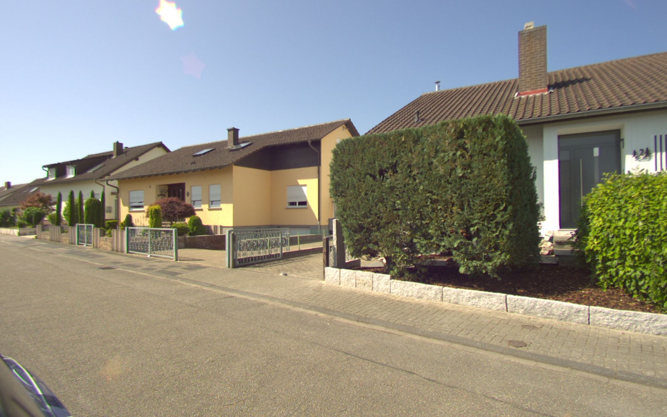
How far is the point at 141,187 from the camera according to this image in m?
23.6

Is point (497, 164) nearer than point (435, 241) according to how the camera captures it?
Yes

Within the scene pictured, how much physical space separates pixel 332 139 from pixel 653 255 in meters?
17.5

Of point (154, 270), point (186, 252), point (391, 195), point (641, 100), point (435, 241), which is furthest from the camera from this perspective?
point (186, 252)

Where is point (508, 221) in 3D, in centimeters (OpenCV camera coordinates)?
(269, 19, 563)

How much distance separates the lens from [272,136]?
23.8m

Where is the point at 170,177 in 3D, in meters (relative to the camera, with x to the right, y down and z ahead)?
(-10.04, -1.87, 22.04)

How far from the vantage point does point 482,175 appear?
18.7 ft

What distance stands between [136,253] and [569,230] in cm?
1452

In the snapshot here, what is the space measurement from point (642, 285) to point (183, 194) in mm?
22602

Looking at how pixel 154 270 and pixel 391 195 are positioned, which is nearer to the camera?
pixel 391 195

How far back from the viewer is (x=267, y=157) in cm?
2189

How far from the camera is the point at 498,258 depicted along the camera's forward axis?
5.91 metres

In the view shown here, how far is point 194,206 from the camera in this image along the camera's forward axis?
21007mm

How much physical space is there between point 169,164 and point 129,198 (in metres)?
3.76

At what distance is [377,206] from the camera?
22.6 feet

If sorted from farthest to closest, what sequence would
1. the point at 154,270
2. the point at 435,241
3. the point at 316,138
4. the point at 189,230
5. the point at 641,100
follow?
the point at 316,138
the point at 189,230
the point at 154,270
the point at 641,100
the point at 435,241

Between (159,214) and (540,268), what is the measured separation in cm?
1557

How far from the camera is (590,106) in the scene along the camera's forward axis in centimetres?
866

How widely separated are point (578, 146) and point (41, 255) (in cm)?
1961

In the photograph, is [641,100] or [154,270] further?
[154,270]

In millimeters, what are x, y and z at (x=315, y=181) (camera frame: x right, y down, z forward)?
(-1002, -1482, 20336)

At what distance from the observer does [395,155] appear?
6.71 meters
